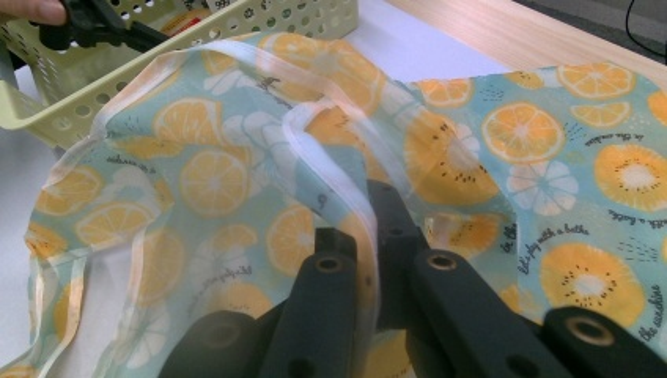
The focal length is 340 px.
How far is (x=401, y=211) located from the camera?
0.092m

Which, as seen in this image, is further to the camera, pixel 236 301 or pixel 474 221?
pixel 236 301

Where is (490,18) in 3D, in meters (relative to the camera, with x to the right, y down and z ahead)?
(0.156, -0.170, 0.336)

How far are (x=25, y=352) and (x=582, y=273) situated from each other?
0.340 meters

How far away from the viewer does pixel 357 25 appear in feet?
1.089

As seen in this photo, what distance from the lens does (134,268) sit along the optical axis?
0.225 meters

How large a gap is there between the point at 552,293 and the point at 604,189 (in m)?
0.075

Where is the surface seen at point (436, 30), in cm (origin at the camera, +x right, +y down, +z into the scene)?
(9.6, -14.7, 31.4)

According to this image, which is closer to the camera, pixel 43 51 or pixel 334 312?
pixel 334 312

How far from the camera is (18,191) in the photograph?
29.6cm

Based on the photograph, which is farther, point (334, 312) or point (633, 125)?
point (633, 125)

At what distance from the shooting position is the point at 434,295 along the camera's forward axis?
63mm

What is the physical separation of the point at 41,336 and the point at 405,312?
0.835 ft

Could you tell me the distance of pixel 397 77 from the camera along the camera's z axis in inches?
11.38

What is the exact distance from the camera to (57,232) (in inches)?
8.75

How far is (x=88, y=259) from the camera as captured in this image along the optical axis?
0.244 m

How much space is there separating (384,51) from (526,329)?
0.295 metres
